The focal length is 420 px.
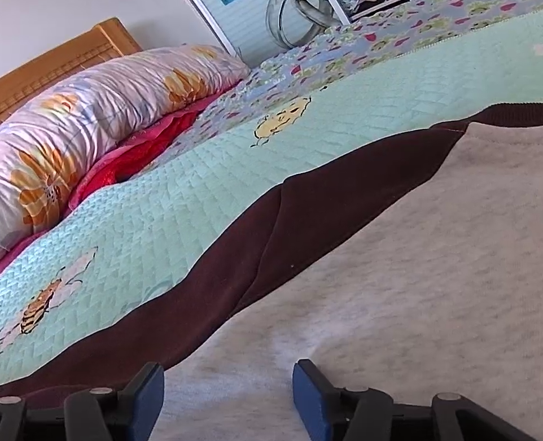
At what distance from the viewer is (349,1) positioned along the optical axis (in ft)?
6.446

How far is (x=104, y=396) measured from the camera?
8.9 centimetres

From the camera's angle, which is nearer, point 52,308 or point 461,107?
point 461,107

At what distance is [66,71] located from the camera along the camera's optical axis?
1.325m

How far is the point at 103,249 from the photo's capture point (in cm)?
48.7

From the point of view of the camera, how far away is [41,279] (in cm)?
56.8

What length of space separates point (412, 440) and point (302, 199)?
15.0 centimetres

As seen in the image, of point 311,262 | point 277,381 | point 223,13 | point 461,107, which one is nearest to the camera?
point 277,381

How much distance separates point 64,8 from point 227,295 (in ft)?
6.224

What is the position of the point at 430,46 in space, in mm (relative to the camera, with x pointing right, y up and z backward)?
(198, 217, -462)

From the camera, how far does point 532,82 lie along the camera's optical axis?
245mm

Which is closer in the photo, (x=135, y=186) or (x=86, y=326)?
(x=86, y=326)

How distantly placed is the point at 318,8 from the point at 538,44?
193.3 centimetres

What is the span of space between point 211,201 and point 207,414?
289 millimetres

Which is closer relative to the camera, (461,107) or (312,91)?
(461,107)

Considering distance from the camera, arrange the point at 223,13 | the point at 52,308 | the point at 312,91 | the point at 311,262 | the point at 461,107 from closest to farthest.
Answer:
the point at 311,262
the point at 461,107
the point at 52,308
the point at 312,91
the point at 223,13

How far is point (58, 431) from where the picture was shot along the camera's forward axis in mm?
75

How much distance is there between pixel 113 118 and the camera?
948 millimetres

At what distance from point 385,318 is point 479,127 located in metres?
0.121

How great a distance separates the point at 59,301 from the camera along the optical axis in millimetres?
419

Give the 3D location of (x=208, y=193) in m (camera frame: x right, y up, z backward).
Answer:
(-0.063, 0.028, -0.425)

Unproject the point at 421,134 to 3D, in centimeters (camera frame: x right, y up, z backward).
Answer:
(8.0, 4.7, -21.2)

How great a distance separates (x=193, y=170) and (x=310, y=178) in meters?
0.360
